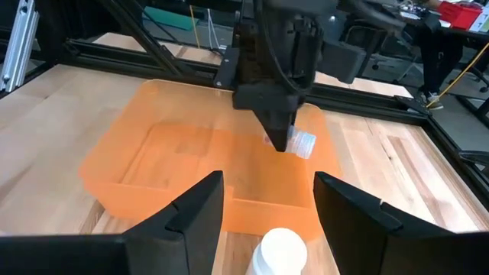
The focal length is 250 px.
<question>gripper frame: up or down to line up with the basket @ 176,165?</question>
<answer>In the tool frame, pointing straight at the basket @ 176,165 requires the gripper to move down.</answer>
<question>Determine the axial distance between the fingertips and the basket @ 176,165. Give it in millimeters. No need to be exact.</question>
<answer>The gripper's remaining advance to be level with the basket @ 176,165 is 194 millimetres.</answer>
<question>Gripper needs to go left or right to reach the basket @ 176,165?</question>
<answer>To reach the basket @ 176,165, the hand has to go left.</answer>
